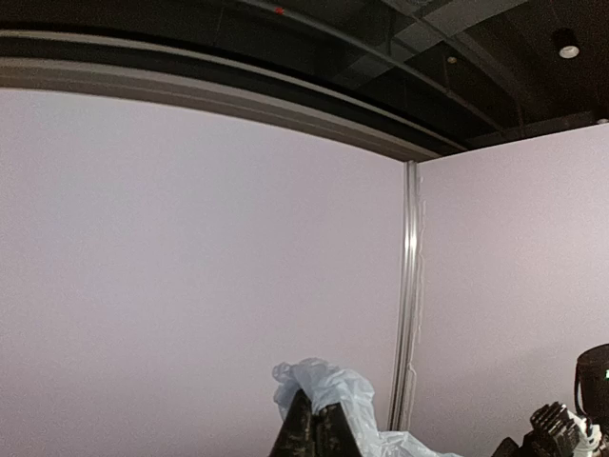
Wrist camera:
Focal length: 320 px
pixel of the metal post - (409, 286)
